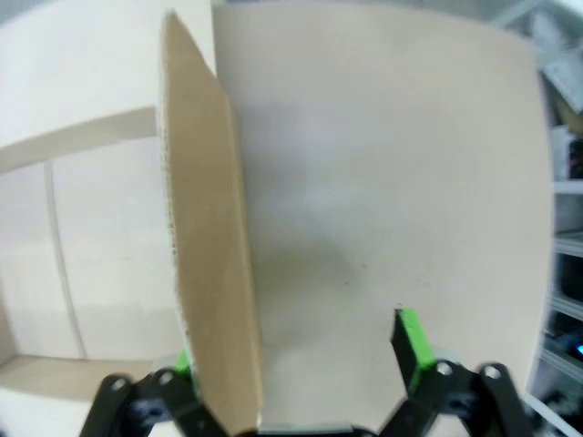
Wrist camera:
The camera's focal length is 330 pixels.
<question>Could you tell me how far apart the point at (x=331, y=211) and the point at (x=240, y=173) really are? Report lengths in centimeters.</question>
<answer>~9.8 cm</answer>
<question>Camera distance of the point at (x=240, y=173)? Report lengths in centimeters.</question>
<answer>~30.7 cm</answer>
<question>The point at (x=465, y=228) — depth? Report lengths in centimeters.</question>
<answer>~34.6 cm</answer>
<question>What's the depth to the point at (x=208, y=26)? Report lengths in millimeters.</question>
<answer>~211 mm</answer>
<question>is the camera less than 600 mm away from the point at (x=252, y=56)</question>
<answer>Yes</answer>
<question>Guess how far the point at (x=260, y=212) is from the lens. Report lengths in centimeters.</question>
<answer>~32.5 cm</answer>
